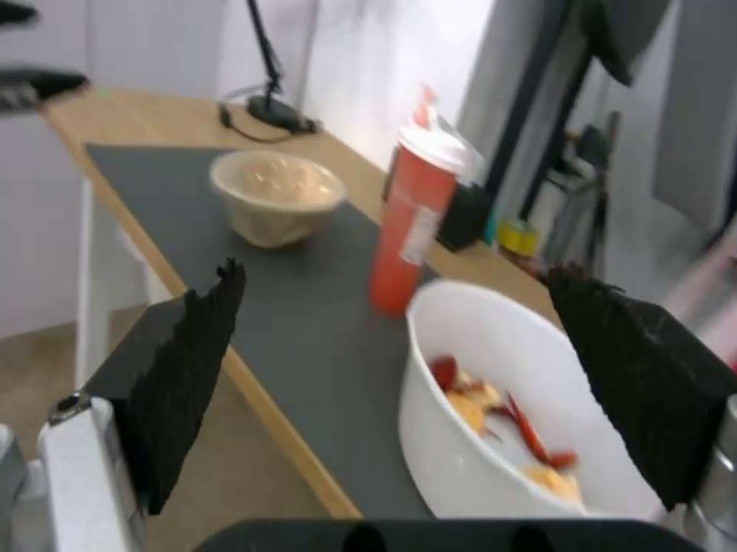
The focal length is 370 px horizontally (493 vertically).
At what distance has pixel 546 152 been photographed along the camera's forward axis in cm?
135.3

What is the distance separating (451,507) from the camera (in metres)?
0.298

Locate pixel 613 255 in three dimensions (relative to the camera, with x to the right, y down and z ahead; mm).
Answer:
(1624, -87, 2452)

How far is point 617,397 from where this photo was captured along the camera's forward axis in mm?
95

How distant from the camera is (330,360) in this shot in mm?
411

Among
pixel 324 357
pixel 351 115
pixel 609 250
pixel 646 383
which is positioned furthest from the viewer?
pixel 609 250

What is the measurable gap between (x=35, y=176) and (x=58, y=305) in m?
0.350

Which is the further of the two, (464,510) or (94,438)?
(464,510)

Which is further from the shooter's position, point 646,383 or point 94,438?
point 646,383

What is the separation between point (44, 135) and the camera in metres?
1.076

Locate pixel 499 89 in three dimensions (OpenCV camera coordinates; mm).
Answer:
(333, -351, 944)

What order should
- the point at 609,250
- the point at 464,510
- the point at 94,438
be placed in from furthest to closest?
the point at 609,250 → the point at 464,510 → the point at 94,438

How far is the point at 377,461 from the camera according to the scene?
344mm

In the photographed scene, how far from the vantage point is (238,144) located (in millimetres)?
788

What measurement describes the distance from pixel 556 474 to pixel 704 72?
5.211 ft

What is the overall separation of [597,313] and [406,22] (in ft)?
3.050

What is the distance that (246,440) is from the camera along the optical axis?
125.2 cm

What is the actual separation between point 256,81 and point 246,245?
0.925m

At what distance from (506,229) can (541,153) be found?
1.085 ft

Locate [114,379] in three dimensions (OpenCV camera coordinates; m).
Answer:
(-0.052, 0.016, 0.075)

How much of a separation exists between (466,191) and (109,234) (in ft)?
2.453

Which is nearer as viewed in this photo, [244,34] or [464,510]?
[464,510]

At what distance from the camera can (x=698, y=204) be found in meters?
1.382
